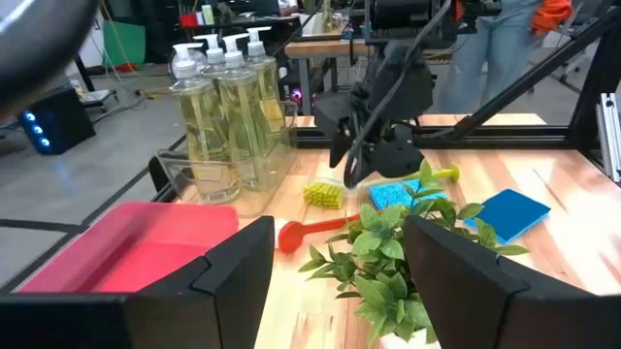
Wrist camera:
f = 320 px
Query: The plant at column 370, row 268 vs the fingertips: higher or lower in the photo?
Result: lower
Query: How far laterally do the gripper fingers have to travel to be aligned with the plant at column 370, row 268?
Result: right by 3.1 cm
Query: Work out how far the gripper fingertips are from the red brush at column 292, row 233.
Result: 31.1 cm
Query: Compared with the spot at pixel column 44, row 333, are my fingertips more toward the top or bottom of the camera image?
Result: top
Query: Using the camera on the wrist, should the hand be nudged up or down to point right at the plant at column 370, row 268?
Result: down
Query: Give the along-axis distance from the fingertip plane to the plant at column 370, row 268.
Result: 9.3 cm
